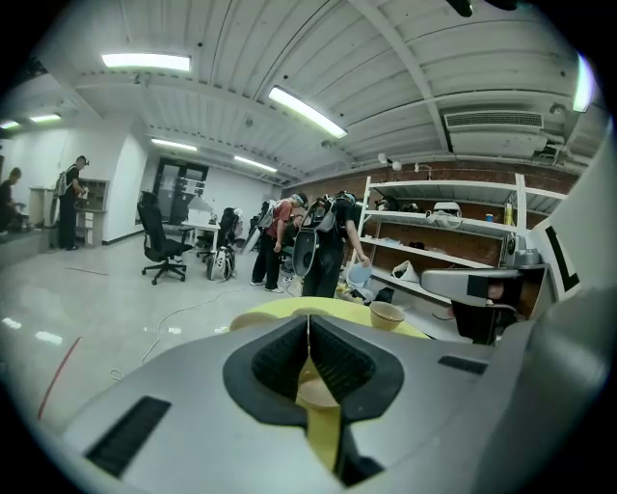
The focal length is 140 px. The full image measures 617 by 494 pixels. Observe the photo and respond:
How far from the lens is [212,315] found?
1.254 metres

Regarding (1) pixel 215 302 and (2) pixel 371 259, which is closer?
(1) pixel 215 302

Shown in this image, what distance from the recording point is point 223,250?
221.1cm

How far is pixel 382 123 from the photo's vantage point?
190.9 cm

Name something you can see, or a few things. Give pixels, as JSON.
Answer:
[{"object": "bowl", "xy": [315, 392]}]

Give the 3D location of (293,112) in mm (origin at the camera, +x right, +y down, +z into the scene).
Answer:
(-251, -2350, 2082)

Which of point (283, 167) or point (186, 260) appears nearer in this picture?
point (186, 260)

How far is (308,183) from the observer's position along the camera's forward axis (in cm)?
491.3

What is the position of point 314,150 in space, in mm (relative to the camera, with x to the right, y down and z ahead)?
(181, -2396, 3352)

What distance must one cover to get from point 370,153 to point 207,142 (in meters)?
4.259

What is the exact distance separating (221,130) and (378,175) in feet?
12.606

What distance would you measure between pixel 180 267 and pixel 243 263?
4.460 ft

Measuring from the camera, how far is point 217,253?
6.672 feet

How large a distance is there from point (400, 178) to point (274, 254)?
2719 millimetres

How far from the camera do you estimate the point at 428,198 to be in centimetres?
193.9

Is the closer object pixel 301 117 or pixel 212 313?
pixel 212 313

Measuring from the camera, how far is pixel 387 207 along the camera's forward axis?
6.610ft

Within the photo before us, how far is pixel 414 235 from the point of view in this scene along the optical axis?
2.136 meters
